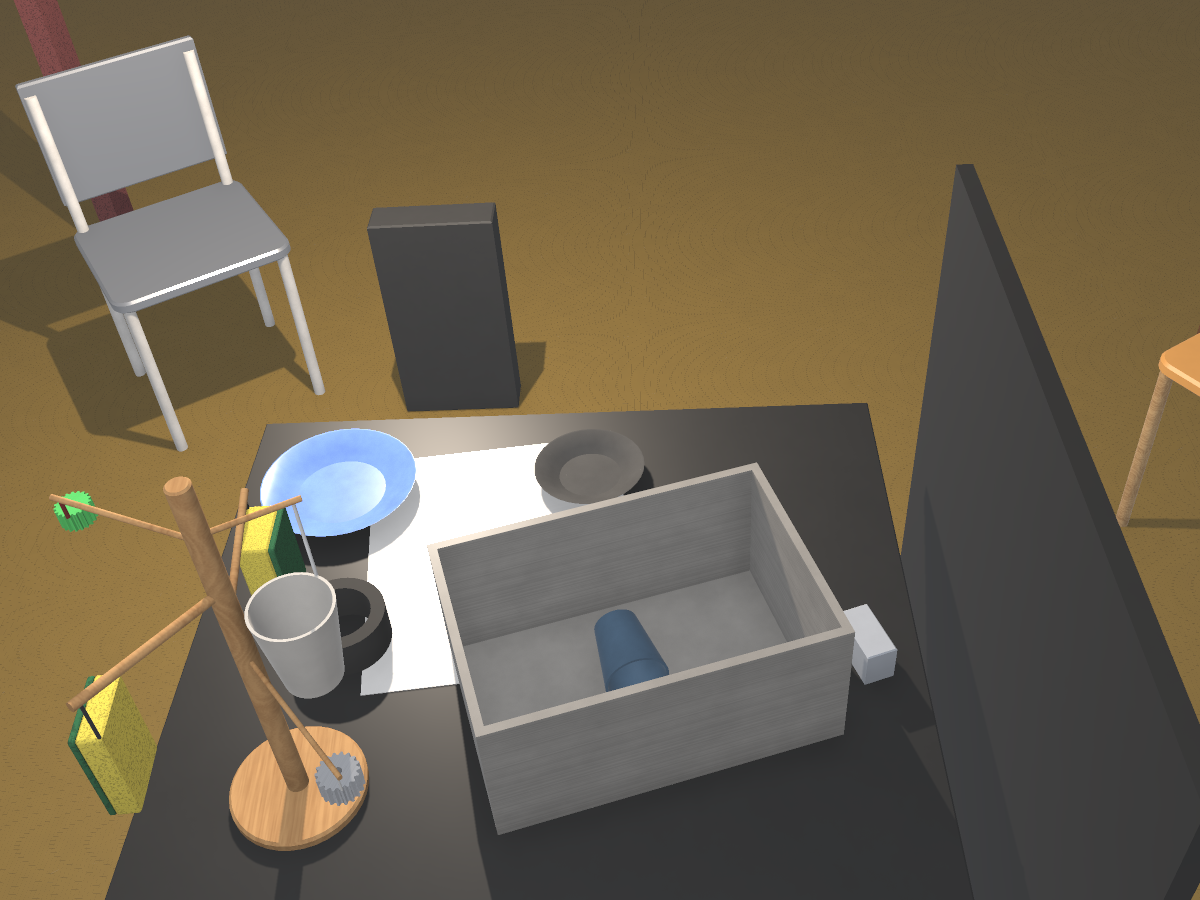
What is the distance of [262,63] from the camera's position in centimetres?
488.2

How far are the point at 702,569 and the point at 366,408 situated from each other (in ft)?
6.321

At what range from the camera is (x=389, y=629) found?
1.449 m

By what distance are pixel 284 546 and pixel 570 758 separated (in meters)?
0.346

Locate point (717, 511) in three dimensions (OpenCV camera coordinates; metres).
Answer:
(0.135, 0.070, 1.413)

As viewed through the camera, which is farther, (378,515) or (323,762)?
(378,515)

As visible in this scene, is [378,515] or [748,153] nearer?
[378,515]

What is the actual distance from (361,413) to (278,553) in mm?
2080

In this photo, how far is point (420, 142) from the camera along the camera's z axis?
4.306 m

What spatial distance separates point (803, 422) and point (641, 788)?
620 mm

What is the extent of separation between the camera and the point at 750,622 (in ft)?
4.713

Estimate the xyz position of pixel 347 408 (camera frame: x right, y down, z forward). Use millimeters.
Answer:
(-663, -109, 3239)

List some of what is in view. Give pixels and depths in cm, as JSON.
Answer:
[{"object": "sponge", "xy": [116, 748], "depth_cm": 106.2}, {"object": "plate", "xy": [341, 480], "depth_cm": 166.4}]

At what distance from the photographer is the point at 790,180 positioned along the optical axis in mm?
3951

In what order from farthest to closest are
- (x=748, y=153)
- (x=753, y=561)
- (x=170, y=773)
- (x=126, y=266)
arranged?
(x=748, y=153) → (x=126, y=266) → (x=753, y=561) → (x=170, y=773)

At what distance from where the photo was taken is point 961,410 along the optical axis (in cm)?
149.9

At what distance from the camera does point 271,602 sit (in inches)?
44.64

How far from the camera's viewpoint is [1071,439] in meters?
1.113
